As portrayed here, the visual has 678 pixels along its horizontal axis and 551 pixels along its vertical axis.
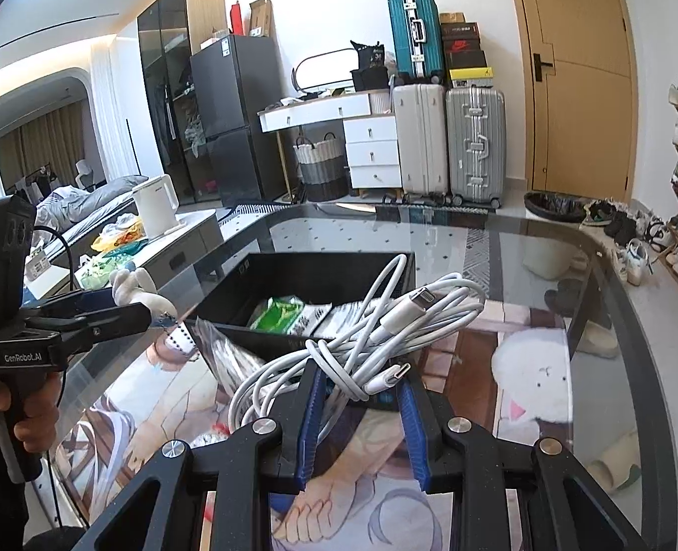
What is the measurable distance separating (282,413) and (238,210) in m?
2.497

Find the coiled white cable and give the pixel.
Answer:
[371, 337]

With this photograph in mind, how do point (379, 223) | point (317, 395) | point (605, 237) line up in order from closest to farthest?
point (317, 395)
point (379, 223)
point (605, 237)

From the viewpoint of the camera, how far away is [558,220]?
2.868 feet

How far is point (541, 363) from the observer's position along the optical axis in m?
0.221

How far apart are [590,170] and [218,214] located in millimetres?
2962

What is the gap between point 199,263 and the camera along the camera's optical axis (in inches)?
21.00

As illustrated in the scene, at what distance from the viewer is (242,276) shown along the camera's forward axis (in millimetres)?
308

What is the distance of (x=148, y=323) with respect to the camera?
16.7 cm

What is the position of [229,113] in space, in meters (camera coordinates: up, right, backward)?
(1.255, -0.855, -2.027)

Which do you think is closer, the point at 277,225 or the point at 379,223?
the point at 379,223

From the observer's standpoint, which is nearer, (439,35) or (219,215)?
(439,35)

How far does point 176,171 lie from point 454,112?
257.5 centimetres

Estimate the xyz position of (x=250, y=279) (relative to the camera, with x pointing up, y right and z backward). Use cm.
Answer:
(-0.4, -9.4, -31.7)

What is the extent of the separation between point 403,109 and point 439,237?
4.805 ft

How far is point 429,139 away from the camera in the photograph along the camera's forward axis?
1.640 metres

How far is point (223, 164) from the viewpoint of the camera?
91.37 inches

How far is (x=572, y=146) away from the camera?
1.584 meters
